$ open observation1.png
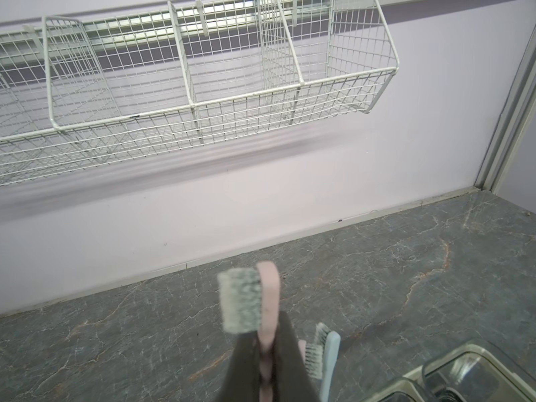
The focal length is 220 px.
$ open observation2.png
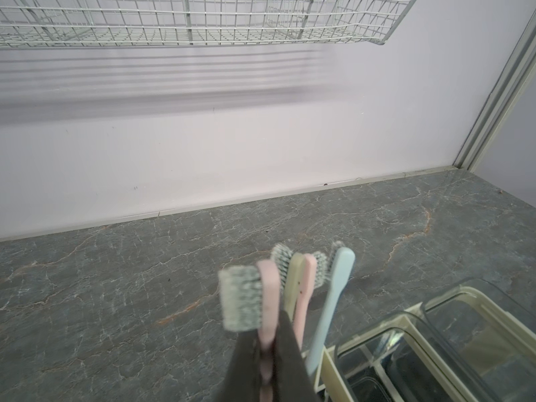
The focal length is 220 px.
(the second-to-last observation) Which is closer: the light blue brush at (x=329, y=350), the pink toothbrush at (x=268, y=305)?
The pink toothbrush.
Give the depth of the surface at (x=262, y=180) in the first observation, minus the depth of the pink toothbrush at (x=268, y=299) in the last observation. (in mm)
387 mm.
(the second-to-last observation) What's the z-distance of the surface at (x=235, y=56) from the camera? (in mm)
~340 mm.
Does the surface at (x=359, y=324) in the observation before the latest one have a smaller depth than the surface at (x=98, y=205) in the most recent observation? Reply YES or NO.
YES.
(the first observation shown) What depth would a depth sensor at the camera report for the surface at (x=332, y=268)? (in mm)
~422 mm.
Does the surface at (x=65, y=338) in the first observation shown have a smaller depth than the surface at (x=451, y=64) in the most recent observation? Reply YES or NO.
YES.
